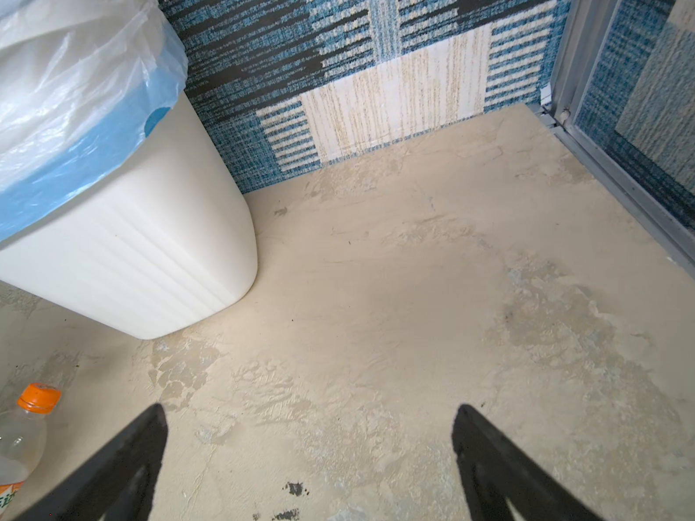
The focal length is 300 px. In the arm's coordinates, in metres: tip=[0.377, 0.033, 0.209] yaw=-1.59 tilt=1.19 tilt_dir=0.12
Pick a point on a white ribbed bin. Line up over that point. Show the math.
White ribbed bin: at (141, 256)
Where the gripper would land: (387, 487)
Offset right in the image ~ -0.176 m
Offset up in the image ~ 0.155 m
Image right, in the arm's axes = (cos(yaw), sin(yaw)) = (cos(-1.59), sin(-1.59)) = (-0.019, -1.000)
Image up, in the arm's axes = (-sin(yaw), cos(yaw)) = (1.000, -0.019)
Move = offset right * image right + offset up * image up = -0.176 * (-0.019, -1.000) + 0.155 * (1.000, -0.019) = (0.158, 0.173) m
Goal = tip + move = (0.377, 0.033) + (0.158, 0.173) = (0.535, 0.206) m
Distance to move = sqrt(0.158**2 + 0.173**2) = 0.234 m
Lined up to begin with (within 0.02 m)? 0.234 >= 0.02, so no
